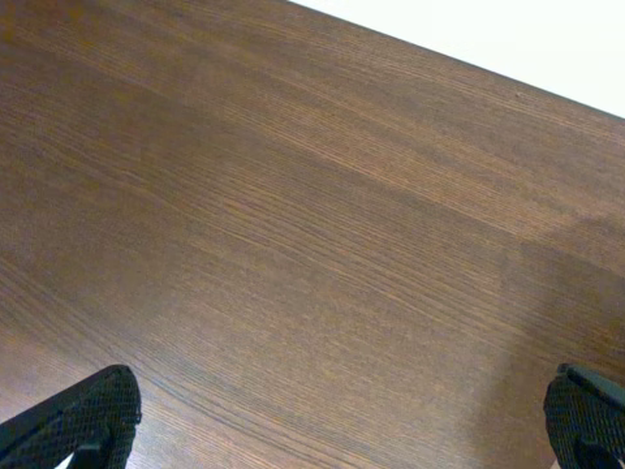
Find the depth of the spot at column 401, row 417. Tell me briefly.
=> About 37.6 cm.
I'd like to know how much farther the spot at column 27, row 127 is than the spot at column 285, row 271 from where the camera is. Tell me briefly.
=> by 6.6 cm
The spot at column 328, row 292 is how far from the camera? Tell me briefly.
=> Roughly 40.4 cm from the viewpoint.
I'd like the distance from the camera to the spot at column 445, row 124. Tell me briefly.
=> The spot at column 445, row 124 sits about 41.5 cm away.
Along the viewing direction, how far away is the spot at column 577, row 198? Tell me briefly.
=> Somewhere near 38.4 cm.
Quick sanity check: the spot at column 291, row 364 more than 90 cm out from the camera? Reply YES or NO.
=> NO
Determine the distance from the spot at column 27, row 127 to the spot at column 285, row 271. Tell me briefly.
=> About 32.4 cm.
